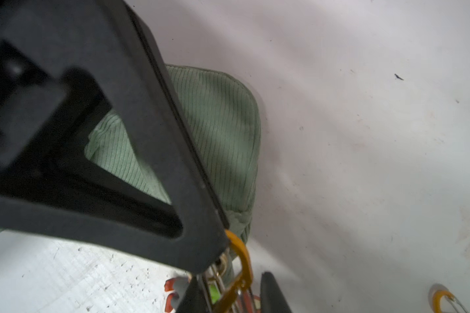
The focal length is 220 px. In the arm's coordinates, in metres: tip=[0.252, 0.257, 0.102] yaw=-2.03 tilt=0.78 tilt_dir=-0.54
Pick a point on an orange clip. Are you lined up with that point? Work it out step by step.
Orange clip: at (240, 252)
Spot straight below the gripper: (233, 284)
Error right in the picture ≈ 0.001 m
Error up in the picture ≈ 0.013 m
Picture right, in the arm's axes = (cos(yaw), sin(yaw)) = (cos(-2.03), sin(-2.03)) = (-0.443, -0.896)
Picture up, in the arm's axes = (-sin(yaw), cos(yaw)) = (0.896, -0.443)
Move = error right * picture right + error up * picture up = 0.001 * (-0.443, -0.896) + 0.013 * (0.896, -0.443) = (0.011, -0.007) m
New position = tip + move = (0.252, 0.257) + (0.011, -0.007) = (0.263, 0.250) m
Distance to move = sqrt(0.011^2 + (-0.007)^2) = 0.013 m
Lined up (within 0.02 m)? 0.013 < 0.02, so yes
